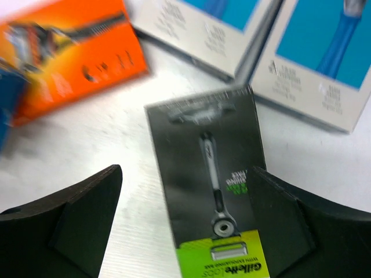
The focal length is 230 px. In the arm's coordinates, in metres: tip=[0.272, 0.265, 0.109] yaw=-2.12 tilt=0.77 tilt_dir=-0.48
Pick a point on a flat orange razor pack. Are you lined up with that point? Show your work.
Flat orange razor pack: pixel (69, 58)
Where the gripper would land if it went straight down: (184, 152)
Error right in the image: about -0.120 m
Error up in the image: about 0.091 m
Image right, in the arm's axes = (cos(yaw), sin(yaw)) = (cos(-2.12), sin(-2.12)) = (-0.522, -0.853)
Image up, in the arm's axes = (-sin(yaw), cos(yaw)) = (0.853, -0.522)
Move = error right * image right + error up * image up = -0.120 * (-0.522, -0.853) + 0.091 * (0.853, -0.522) = (0.140, 0.055) m
Target = tip + move = (0.272, 0.265) + (0.140, 0.055) = (0.412, 0.320) m
Distance to move = sqrt(0.140^2 + 0.055^2) = 0.150 m
Lined up (within 0.02 m)? 0.150 >= 0.02, so no
